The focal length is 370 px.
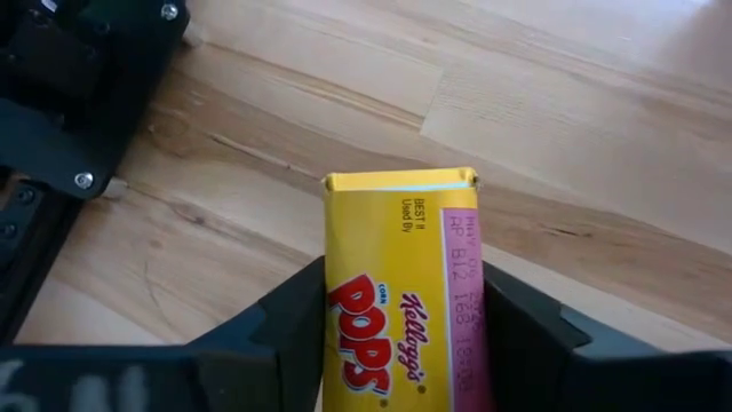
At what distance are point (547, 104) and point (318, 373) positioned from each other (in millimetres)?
199

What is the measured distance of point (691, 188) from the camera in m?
0.201

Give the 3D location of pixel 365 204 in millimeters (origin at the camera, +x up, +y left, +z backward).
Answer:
(1, 1, -83)

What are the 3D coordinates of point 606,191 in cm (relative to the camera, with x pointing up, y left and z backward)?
(1.0, -13.3, -20.5)

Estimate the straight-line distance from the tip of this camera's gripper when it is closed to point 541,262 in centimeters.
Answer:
12.6

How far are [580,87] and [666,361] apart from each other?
21.3 cm

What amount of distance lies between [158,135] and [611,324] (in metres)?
0.284

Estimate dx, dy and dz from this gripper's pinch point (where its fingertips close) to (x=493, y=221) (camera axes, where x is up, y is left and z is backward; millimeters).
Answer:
(12, -60, -98)

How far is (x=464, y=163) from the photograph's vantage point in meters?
0.213

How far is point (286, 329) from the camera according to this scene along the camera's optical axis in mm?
64

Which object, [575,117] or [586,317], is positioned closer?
[586,317]

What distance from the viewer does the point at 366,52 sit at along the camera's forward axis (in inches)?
8.91

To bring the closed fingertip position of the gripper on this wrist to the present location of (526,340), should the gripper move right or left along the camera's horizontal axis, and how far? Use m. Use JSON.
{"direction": "right", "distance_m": 0.020}

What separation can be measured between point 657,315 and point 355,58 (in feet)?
0.726

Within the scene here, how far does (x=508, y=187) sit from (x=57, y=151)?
0.828ft

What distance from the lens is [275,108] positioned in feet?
0.741

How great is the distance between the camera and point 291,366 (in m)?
0.064

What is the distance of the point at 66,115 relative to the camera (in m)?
0.194

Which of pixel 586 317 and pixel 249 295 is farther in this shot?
pixel 249 295

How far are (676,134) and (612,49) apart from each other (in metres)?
0.060

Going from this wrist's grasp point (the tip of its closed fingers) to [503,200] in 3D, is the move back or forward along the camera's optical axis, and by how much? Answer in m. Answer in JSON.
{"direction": "forward", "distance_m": 0.099}

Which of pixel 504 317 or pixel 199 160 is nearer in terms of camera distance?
pixel 504 317

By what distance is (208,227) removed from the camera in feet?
0.719

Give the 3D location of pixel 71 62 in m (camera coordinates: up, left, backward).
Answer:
(0.073, 0.147, -0.181)

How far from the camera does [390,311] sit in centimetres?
7.9
